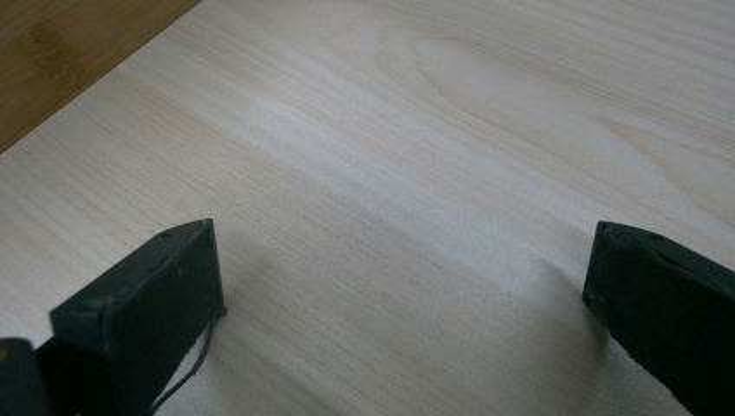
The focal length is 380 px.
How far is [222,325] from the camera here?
0.320 feet

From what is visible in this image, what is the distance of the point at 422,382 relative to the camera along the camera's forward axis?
0.090m

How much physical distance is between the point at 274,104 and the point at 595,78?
0.374 feet

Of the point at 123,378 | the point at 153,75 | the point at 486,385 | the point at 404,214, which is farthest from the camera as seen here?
the point at 153,75

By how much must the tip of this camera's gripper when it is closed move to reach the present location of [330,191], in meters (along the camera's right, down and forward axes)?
(-0.020, -0.011, 0.002)

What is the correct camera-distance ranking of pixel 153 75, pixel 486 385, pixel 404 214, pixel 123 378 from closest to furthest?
pixel 123 378, pixel 486 385, pixel 404 214, pixel 153 75

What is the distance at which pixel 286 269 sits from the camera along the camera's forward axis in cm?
10.4

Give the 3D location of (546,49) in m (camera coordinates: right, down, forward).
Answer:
(0.067, -0.059, 0.140)

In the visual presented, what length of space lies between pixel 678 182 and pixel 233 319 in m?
0.135

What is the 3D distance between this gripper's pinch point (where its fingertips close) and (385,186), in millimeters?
14

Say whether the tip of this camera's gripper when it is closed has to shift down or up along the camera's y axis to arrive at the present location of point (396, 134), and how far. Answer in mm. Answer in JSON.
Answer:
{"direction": "up", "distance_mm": 31}

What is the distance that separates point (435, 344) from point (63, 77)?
15.3 centimetres

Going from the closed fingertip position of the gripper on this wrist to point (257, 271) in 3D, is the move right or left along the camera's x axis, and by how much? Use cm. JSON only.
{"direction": "left", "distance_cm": 3.9}

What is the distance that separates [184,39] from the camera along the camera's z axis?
0.148 m

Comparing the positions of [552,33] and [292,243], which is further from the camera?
[552,33]

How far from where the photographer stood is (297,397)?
0.294ft

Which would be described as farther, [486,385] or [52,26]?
[52,26]

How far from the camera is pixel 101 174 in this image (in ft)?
0.394

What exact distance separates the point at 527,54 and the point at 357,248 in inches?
3.87

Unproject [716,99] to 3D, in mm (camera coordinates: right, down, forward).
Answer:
(119, -37, 128)

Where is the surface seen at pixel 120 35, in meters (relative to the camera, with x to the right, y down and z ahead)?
(-0.093, -0.065, 0.142)

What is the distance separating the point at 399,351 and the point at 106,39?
15.1 cm

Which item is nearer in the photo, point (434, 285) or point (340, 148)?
point (434, 285)

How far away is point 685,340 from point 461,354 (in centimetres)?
4.5

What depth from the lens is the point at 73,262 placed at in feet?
0.350

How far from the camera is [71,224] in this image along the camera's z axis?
0.112m

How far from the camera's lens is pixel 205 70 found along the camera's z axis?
14.0 cm
